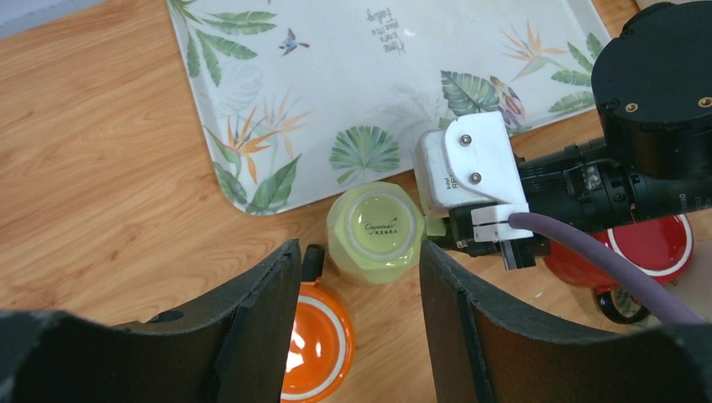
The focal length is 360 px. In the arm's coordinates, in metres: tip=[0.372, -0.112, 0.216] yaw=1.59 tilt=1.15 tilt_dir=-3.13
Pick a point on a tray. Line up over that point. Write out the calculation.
Tray: pixel (327, 77)
Where the gripper would land: (355, 267)
Gap right in the image ≈ -0.031 m
Gap up in the image ≈ 0.206 m
Image right, in the arm's axes = (cos(yaw), sin(yaw)) = (cos(1.59), sin(1.59)) = (-0.019, 1.000)
Image up, in the arm's axes = (-sin(yaw), cos(yaw)) = (-1.000, -0.019)
Move = gap right · image right + gap up · image up = -0.031 · (-0.019, 1.000) + 0.206 · (-1.000, -0.019) = (-0.205, -0.035) m
Target = tip + move = (0.372, -0.112) + (-0.205, -0.035) = (0.167, -0.147) m
Distance to move = √((-0.205)² + (-0.035)²) = 0.208 m
Lined up already (within 0.02 m)? 0.208 ≥ 0.02, so no
